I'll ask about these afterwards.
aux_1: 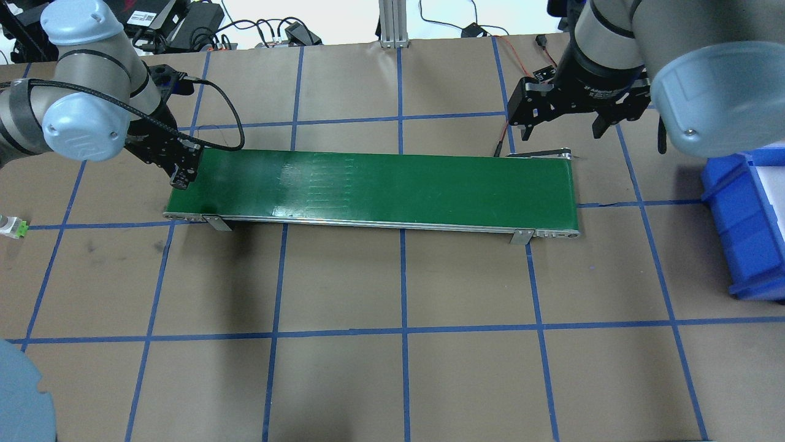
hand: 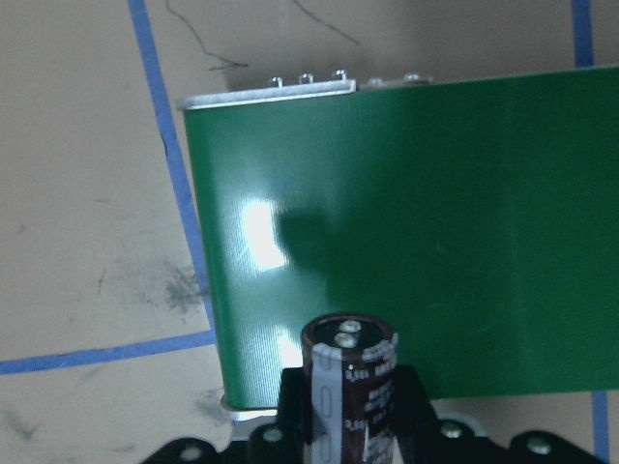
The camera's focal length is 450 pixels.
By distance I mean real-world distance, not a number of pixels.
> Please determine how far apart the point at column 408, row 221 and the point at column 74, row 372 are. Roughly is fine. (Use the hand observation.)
~27 centimeters
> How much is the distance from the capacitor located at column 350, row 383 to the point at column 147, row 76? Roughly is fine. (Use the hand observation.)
~23 centimeters
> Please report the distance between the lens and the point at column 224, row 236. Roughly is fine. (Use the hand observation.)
~21 centimeters
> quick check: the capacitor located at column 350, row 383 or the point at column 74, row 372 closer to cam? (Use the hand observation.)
the capacitor located at column 350, row 383
